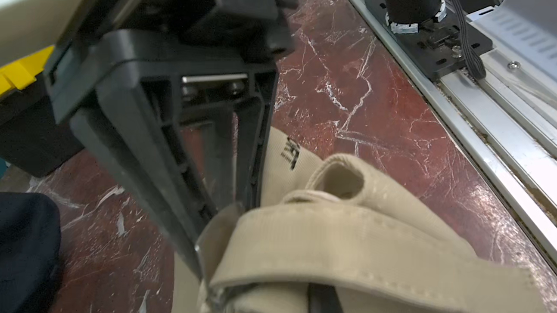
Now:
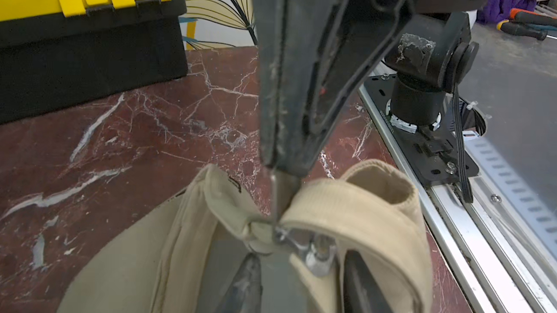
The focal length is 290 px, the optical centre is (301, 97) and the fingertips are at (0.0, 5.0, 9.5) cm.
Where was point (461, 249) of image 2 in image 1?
[475, 128]
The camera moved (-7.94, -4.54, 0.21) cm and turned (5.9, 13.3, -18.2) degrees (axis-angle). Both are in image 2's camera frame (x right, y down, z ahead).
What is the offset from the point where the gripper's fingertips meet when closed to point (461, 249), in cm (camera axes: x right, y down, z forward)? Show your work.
Match in image 1: (475, 128)
Lens distortion: small
Corrected for the turn = (475, 128) rotated by (-5.9, -13.3, 18.2) degrees = (376, 193)
Parallax in x = 376 - 461 = -85 px
Pixels from centre = 376 - 301 = 75 px
Depth = (focal length * move right - pixels from centre * move ahead) / parallax = (290 * (-7.94) - 75 * 0.21) / (-85) = (-2302.6 - 15.75) / (-85) = -2318.35 / (-85) = 27.3 cm
Right of the camera ~ 15.1 cm
Down from the camera ~ 13.4 cm
From the fingertips = (right, down, depth) - fingertips = (15.1, 13.4, 27.3) - (0.0, 5.0, 9.5) = (15.1, 8.4, 17.8) cm
Between the fingers? no
